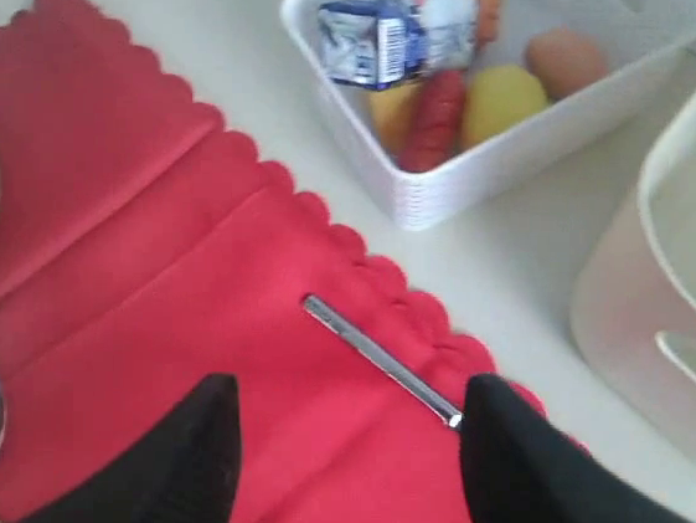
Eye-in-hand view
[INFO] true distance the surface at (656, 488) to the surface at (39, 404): 35 cm
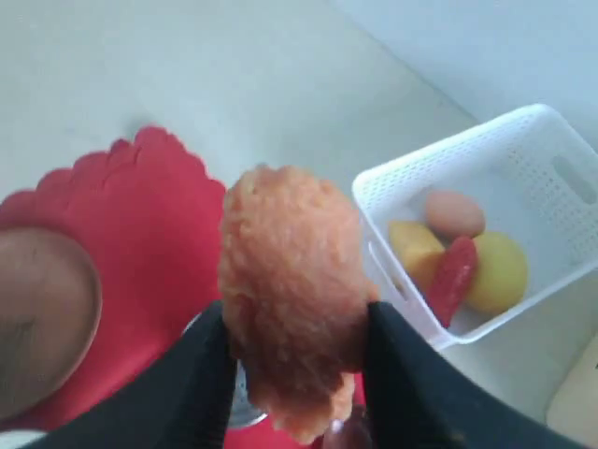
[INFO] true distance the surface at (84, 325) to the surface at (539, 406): 38 cm
